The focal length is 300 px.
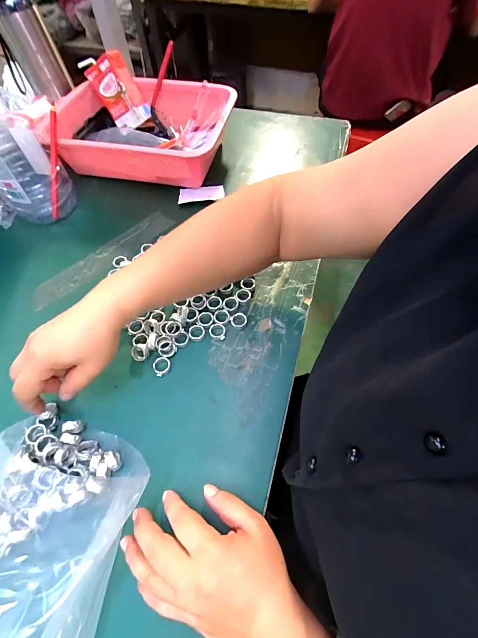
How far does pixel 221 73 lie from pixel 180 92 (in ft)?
5.347

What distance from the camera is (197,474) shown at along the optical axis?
0.291 meters

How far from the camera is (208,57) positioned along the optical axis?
1.610m

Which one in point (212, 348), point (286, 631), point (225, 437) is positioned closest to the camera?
point (286, 631)

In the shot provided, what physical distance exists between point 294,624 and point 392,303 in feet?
0.762

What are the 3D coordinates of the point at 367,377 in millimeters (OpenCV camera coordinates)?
(84, 38, 194)

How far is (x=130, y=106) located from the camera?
53.9 cm

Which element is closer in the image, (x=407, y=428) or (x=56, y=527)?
(x=407, y=428)

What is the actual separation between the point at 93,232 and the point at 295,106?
1.979 m

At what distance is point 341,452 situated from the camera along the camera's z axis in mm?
189

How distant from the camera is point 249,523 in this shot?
0.245 meters

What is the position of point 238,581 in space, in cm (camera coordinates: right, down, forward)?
(0.0, 18.9, 21.4)

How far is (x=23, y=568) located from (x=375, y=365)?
33.2cm

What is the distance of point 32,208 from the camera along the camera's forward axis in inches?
18.35

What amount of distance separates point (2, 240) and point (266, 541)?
551 mm

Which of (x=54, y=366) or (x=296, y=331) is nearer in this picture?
(x=54, y=366)

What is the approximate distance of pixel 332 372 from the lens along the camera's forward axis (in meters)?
0.225

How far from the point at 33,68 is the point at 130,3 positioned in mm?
1010

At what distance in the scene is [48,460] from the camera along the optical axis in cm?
28.8

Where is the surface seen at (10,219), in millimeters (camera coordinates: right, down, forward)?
(-373, -162, 485)

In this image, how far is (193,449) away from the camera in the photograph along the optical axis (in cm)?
30.4

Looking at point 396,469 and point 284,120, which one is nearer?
point 396,469

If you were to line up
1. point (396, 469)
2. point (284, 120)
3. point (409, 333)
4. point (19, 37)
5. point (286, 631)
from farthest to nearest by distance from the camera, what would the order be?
1. point (284, 120)
2. point (19, 37)
3. point (286, 631)
4. point (409, 333)
5. point (396, 469)
